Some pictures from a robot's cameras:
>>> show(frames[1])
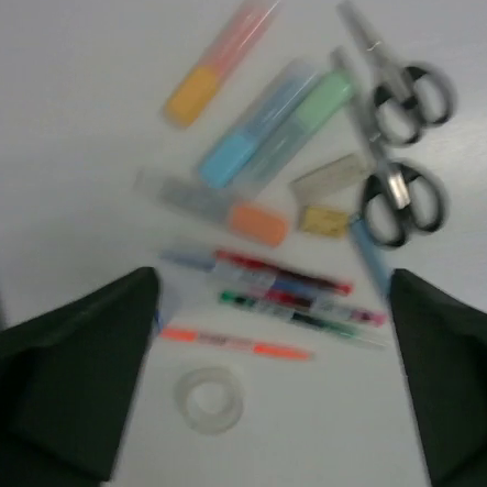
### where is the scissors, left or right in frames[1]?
right

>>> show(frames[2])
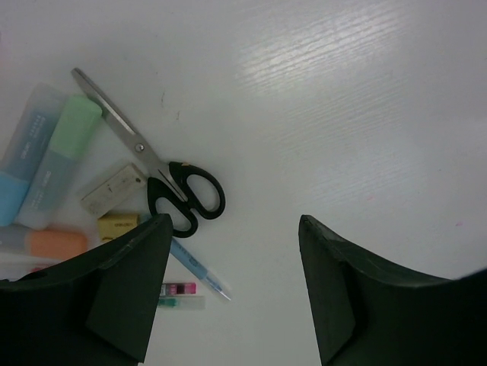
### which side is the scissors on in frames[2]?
left

